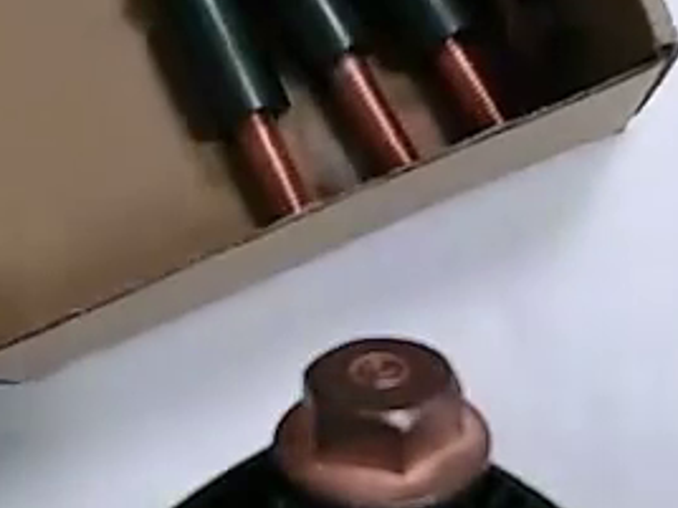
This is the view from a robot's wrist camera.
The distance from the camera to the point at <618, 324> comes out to 24.8 centimetres.
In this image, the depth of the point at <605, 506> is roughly 24.4 centimetres.
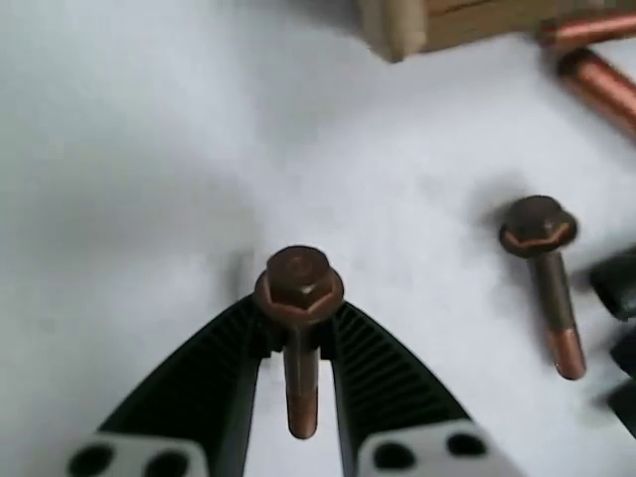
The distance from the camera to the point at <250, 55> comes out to 11.8 centimetres.
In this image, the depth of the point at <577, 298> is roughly 15.5 centimetres.
